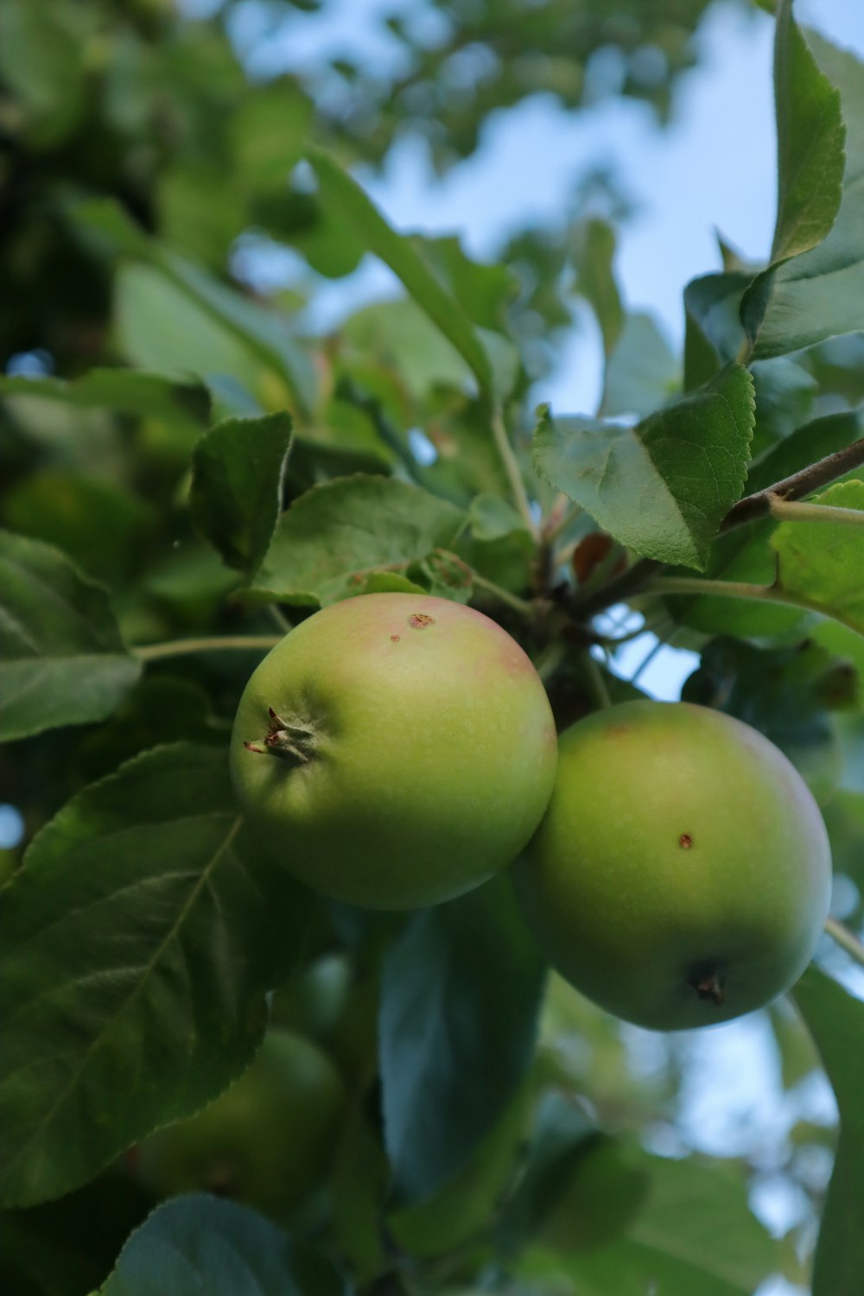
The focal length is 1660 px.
Question: Is the unripe apple located at 676,867's width under 82 mm? Return a boolean.
Answer: true

Question: What's the 3D distance the unripe apple located at 676,867 to the green leaf located at 454,1032?
Answer: 78 mm

Question: Which one is closer to the lens, the thin twig located at 206,645 or the unripe apple located at 676,867, in this image?
Answer: the unripe apple

